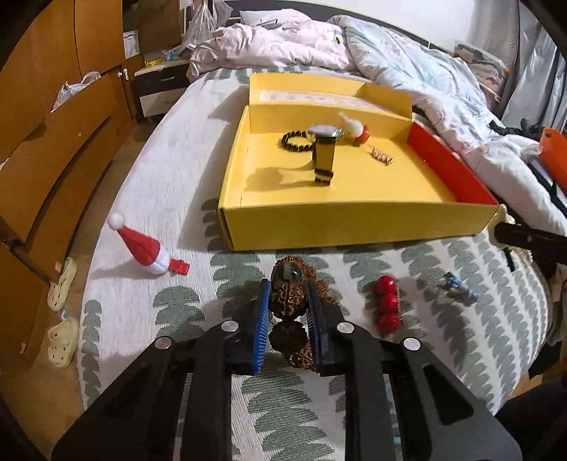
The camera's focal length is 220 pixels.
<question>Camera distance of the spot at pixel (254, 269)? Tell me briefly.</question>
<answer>The spot at pixel (254, 269) sits 193 millimetres from the camera.</answer>
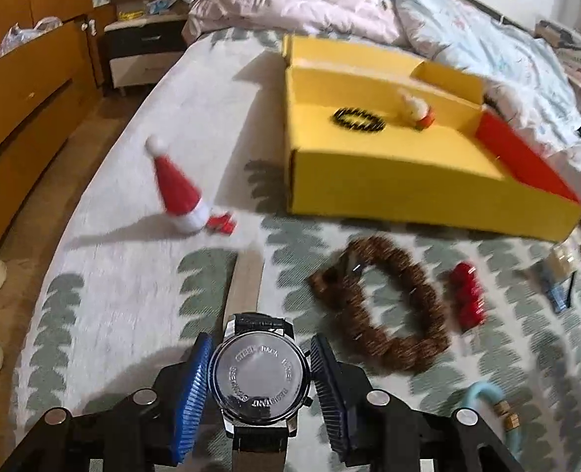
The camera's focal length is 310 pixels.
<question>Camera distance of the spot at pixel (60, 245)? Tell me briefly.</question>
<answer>The spot at pixel (60, 245) sits 216 millimetres from the camera.</answer>
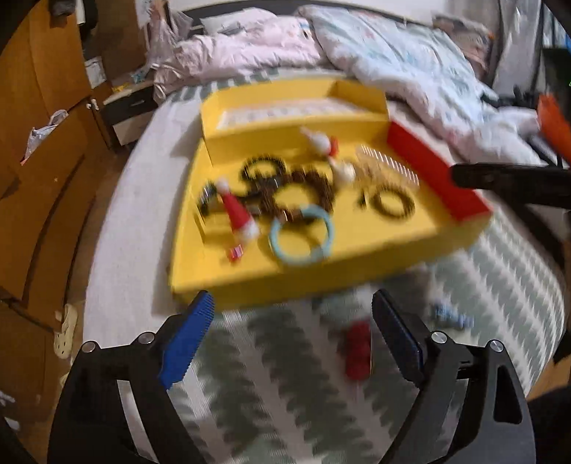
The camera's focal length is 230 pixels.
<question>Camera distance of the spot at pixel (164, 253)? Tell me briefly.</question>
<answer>The spot at pixel (164, 253) sits 233 millimetres from the camera.</answer>
